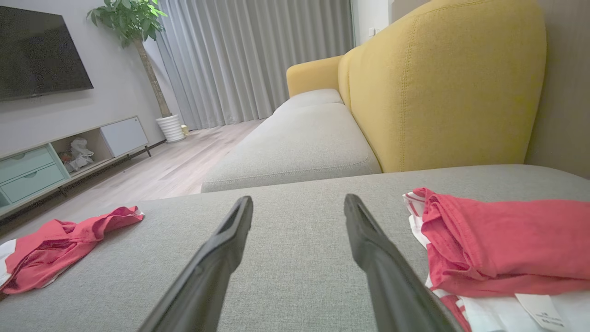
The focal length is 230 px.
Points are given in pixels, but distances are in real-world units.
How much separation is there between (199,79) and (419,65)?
399.5 cm

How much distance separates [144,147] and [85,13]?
5.124ft

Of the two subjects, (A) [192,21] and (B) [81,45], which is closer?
(B) [81,45]

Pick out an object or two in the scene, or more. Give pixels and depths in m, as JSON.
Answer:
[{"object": "crumpled garment", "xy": [59, 244], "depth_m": 0.359}]

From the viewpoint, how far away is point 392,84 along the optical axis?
51.7cm

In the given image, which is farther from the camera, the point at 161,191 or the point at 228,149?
the point at 228,149

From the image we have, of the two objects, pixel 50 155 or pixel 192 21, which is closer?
pixel 50 155

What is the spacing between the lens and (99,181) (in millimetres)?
2168

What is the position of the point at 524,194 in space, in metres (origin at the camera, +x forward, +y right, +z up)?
(0.309, 0.324, -0.014)

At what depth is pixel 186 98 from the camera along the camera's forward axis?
384.9 cm

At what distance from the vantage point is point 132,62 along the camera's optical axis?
293.7cm

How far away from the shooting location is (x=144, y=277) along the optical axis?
286 mm

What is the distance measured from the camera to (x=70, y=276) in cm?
32.0

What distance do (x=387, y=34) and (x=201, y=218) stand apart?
62.7 centimetres

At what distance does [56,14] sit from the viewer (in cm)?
200.9

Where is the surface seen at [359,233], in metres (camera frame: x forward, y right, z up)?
(0.084, 0.024, -0.018)

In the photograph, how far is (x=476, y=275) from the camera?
0.181m

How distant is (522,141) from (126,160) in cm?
354.1
